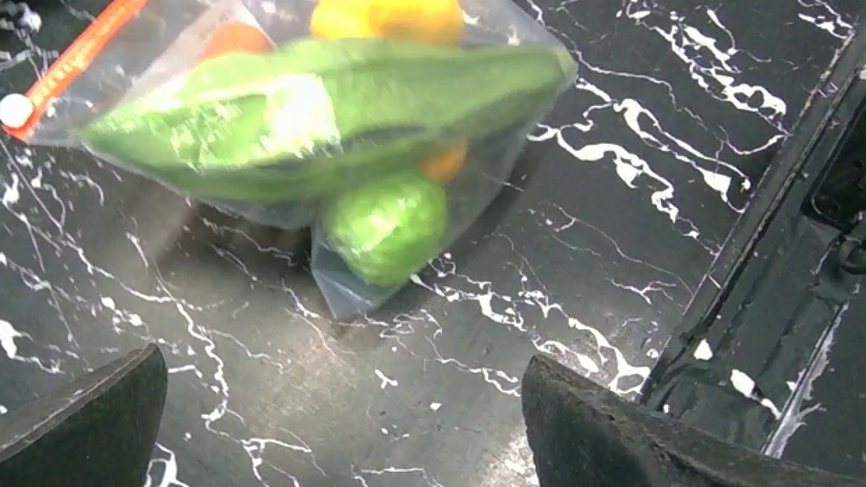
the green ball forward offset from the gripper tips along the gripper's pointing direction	153 millimeters
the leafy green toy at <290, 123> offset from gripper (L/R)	Left: 26 millimeters
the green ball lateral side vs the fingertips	Right
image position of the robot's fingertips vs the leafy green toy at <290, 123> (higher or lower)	Lower
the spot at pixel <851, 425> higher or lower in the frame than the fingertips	Lower
